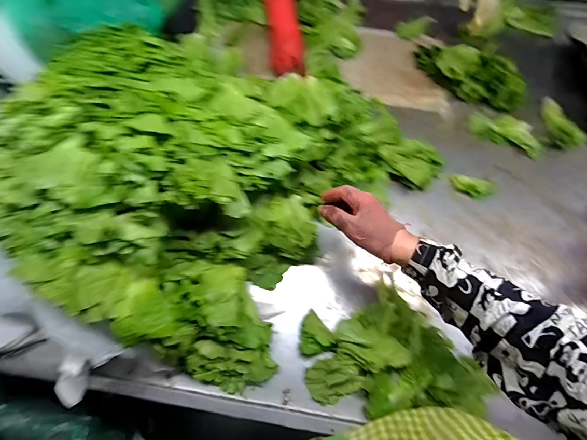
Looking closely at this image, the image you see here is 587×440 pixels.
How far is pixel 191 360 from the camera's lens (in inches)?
18.61

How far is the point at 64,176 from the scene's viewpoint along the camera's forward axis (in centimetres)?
37.5

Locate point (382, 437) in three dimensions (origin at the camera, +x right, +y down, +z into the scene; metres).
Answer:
(0.079, 0.193, 0.268)

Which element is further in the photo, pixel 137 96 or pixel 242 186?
pixel 242 186

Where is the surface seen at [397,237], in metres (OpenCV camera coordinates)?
(0.133, 0.022, 0.386)

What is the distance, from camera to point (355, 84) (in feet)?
2.539

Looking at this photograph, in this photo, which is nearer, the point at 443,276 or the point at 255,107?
the point at 443,276

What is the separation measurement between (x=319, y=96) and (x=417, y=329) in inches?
16.76

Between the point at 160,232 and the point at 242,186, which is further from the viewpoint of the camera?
the point at 242,186

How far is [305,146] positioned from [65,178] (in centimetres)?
32.0

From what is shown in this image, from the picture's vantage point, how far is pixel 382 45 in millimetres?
792

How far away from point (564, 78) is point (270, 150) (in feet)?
3.160

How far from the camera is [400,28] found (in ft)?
2.685

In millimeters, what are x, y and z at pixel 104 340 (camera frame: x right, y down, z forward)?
(-278, 177, 445)

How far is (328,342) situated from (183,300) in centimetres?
23.6

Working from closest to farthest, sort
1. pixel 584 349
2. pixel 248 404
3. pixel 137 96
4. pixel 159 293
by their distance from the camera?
pixel 584 349, pixel 137 96, pixel 159 293, pixel 248 404

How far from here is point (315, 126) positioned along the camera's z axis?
0.502m

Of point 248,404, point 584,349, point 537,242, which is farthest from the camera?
point 537,242

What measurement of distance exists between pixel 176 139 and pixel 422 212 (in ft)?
1.589

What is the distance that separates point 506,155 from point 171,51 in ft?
2.298

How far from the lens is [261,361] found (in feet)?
1.587

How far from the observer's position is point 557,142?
2.251 ft

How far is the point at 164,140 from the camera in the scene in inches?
15.18
